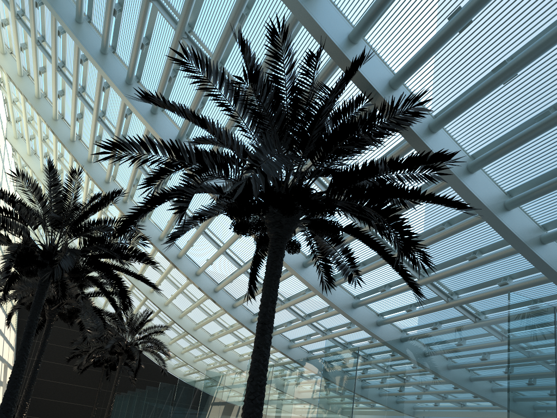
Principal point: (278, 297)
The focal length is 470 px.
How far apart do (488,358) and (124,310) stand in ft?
27.9

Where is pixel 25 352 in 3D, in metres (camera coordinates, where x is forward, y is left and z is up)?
(10.27, 5.47, -1.20)

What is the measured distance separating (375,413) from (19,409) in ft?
43.8

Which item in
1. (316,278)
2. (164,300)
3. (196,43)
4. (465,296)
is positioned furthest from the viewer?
(164,300)

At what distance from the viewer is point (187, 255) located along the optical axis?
18.5 metres

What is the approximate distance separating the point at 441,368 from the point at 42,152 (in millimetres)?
21449

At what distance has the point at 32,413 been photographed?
31496mm

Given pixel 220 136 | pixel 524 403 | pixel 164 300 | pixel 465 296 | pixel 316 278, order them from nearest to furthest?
pixel 524 403
pixel 220 136
pixel 465 296
pixel 316 278
pixel 164 300

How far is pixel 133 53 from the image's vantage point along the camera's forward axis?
1130cm

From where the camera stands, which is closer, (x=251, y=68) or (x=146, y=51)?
(x=251, y=68)

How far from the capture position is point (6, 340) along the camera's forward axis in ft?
86.1

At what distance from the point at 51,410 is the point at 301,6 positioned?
104 feet

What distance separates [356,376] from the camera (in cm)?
627

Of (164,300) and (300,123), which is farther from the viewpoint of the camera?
(164,300)

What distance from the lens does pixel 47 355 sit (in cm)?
3258

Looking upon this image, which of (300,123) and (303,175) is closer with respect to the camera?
(300,123)

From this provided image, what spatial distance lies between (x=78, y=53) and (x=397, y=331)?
12.1 metres

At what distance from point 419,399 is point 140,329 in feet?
72.2

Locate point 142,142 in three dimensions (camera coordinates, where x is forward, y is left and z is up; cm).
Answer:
(624, 179, 204)

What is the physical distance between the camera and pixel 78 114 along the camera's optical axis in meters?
16.4

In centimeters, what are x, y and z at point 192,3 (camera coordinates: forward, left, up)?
(909, 165, 563)

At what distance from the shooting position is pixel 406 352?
5.45 meters

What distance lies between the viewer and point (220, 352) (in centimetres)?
2453
